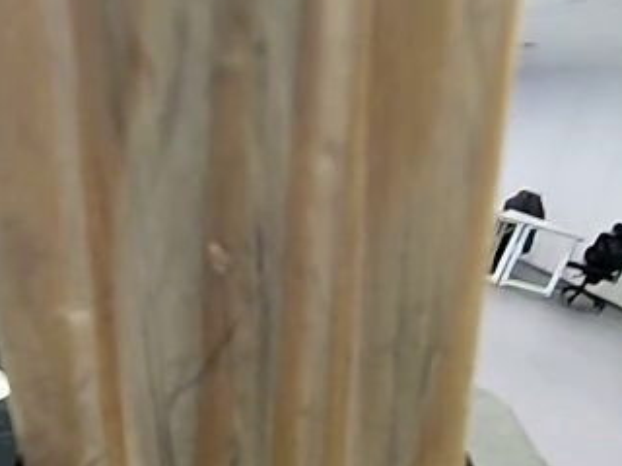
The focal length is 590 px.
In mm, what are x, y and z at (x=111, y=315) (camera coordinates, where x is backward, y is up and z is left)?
(-53, -8, 19)

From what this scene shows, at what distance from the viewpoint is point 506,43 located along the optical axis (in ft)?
0.193

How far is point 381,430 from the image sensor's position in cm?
5.7

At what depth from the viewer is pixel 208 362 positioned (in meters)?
0.055

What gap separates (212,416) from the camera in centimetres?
5.6

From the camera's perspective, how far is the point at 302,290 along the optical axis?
5.5 centimetres

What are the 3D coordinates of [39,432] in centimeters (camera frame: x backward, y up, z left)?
(-5.3, -1.9, 2.7)

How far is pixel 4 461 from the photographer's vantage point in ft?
0.186

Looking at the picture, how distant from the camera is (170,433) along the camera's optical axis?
0.182ft

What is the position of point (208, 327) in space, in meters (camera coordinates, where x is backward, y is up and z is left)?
(-0.055, -0.009, 0.010)

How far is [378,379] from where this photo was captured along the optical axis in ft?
0.185

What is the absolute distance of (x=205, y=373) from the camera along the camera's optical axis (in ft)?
0.182
